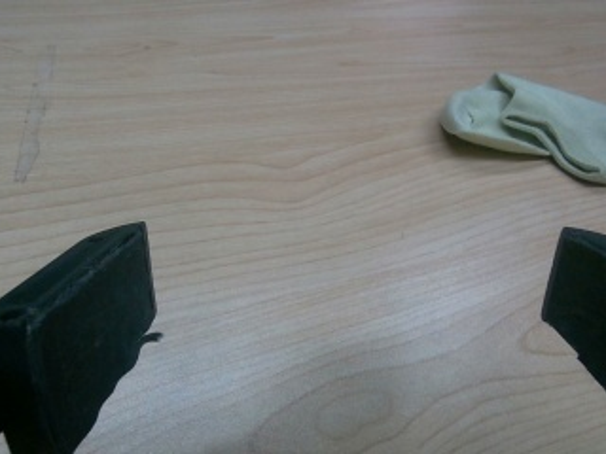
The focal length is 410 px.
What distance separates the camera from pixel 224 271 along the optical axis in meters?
0.159

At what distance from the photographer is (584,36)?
37.0 cm

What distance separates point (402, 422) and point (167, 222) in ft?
0.392

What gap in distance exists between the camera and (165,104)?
24.3 centimetres

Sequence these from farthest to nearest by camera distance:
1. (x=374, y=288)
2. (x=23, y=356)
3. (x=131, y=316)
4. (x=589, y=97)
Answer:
1. (x=589, y=97)
2. (x=374, y=288)
3. (x=131, y=316)
4. (x=23, y=356)

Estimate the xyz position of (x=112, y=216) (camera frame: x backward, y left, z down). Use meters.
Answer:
(-0.177, 0.081, -0.004)

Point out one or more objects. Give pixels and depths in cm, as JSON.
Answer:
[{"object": "pale sock", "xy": [570, 133], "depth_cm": 22.4}]

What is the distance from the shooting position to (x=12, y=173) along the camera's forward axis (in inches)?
7.59

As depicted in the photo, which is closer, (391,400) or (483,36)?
(391,400)

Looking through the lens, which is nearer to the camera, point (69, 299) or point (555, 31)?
point (69, 299)

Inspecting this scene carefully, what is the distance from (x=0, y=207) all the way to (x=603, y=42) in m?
0.469

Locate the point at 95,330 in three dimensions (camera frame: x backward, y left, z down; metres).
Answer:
(-0.069, 0.034, 0.017)

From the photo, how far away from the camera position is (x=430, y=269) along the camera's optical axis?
0.166 meters

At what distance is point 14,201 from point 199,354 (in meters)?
0.115

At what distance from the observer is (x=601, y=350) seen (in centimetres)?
7.6

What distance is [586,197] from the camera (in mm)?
204

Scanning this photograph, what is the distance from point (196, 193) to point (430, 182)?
0.115m

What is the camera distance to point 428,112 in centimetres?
25.5
